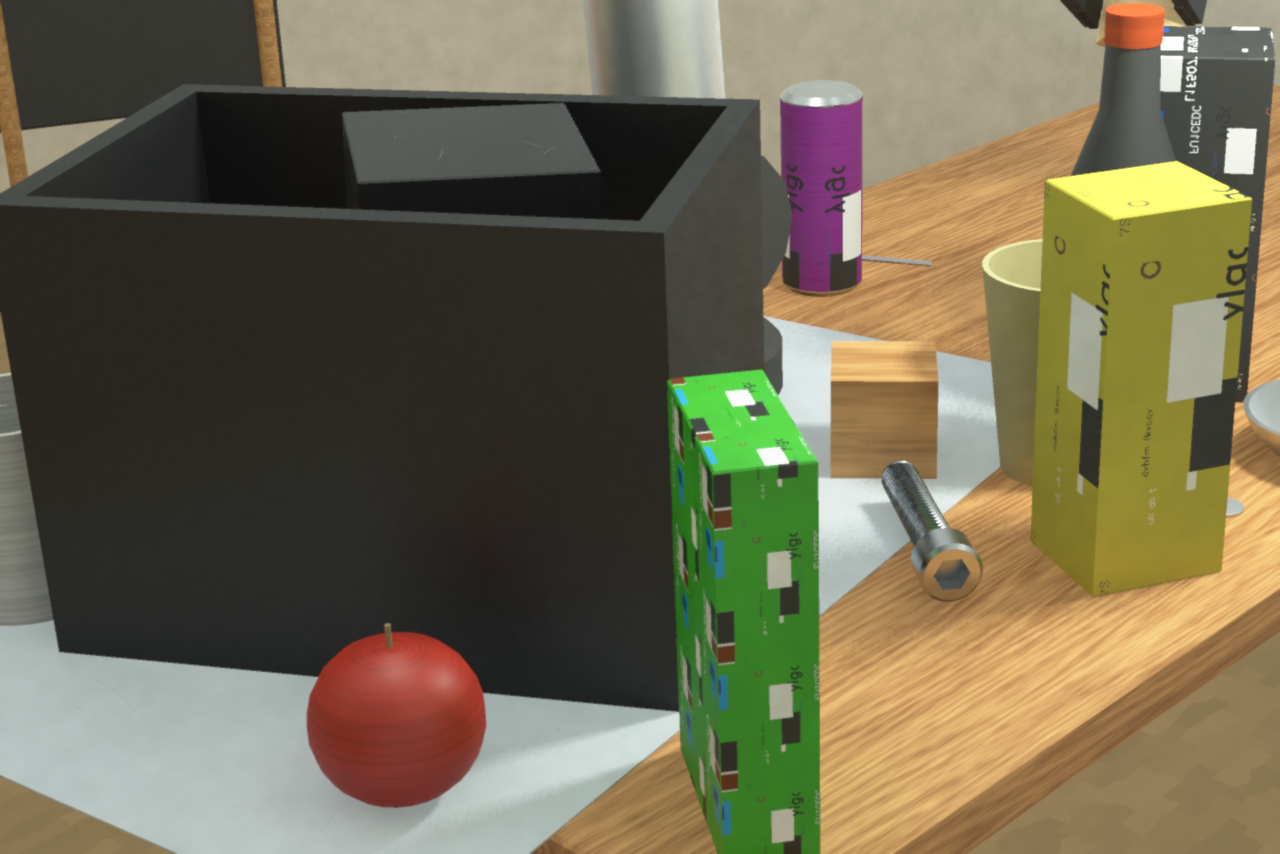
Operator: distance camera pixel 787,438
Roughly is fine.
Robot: 77 cm
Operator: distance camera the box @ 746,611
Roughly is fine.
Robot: 77 cm
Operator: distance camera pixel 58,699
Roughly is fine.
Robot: 95 cm
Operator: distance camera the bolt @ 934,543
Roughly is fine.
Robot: 99 cm
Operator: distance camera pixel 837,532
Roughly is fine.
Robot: 107 cm
